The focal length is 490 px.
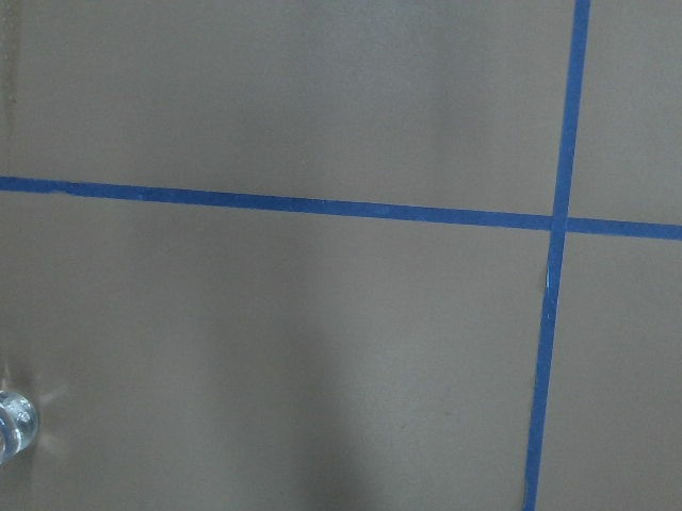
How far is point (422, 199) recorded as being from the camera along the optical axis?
339 millimetres

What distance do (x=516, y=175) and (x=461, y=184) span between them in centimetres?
3.7

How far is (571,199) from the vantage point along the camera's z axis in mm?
335

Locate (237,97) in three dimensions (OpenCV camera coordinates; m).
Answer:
(-0.072, -0.107, 0.337)

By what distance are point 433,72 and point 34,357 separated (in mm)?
346

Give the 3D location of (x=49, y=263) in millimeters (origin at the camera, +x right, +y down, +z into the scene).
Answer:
(-208, 7, 349)

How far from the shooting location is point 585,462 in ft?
1.141

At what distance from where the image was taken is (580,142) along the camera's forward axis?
13.09 inches

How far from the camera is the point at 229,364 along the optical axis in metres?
0.351

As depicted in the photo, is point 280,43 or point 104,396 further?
point 104,396

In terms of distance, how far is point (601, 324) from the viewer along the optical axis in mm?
341

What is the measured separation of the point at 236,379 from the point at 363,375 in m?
0.091

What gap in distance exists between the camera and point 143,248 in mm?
347

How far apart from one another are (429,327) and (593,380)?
0.120 metres

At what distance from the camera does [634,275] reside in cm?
33.8

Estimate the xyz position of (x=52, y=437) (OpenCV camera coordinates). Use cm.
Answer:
(-21.2, 13.4, 35.9)

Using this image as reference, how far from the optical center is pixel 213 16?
1.095ft

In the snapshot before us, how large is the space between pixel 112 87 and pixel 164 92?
0.120 ft
